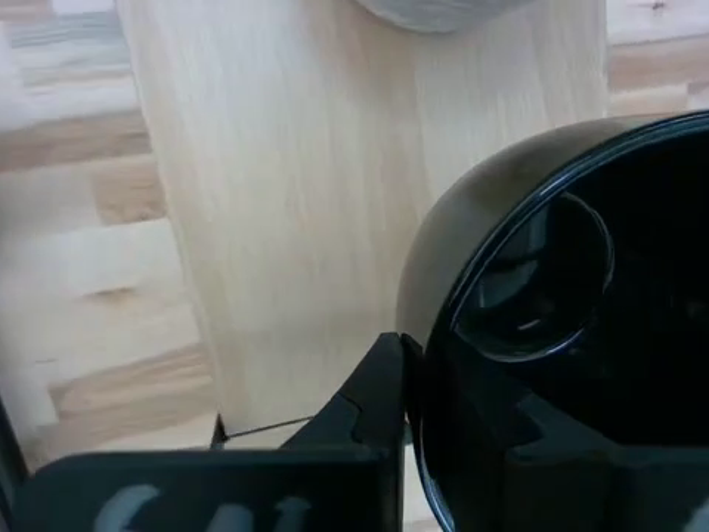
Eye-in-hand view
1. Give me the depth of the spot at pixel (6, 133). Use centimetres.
31.1 centimetres
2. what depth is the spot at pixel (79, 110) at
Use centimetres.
31.5 centimetres
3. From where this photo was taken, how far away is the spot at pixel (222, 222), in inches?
7.8 inches
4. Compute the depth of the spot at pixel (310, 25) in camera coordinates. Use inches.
7.6 inches
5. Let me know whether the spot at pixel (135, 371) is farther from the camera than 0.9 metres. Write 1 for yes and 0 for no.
0
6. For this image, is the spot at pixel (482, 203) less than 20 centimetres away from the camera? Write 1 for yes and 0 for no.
1
